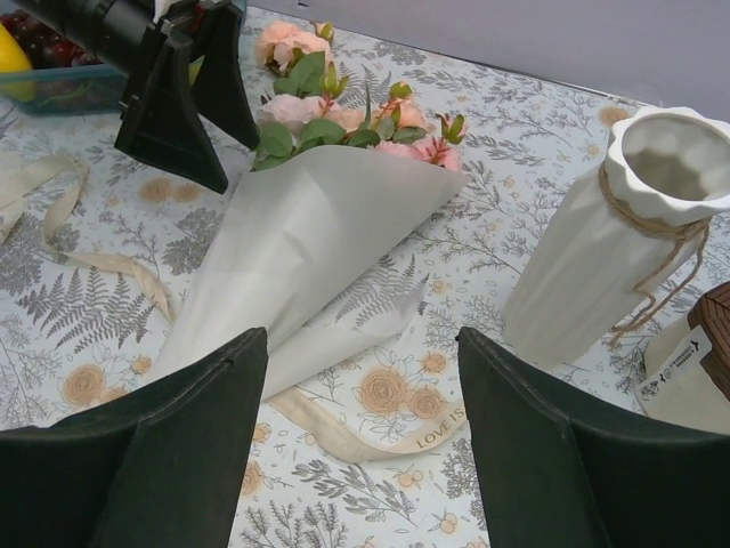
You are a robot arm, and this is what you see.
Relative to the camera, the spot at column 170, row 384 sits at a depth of ten centimetres.
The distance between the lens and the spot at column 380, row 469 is thirty-eight centimetres.
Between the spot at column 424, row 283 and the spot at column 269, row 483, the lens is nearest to the spot at column 269, row 483.
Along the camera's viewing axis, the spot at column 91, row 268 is forty-nine centimetres out.
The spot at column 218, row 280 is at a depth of thirty-nine centimetres.
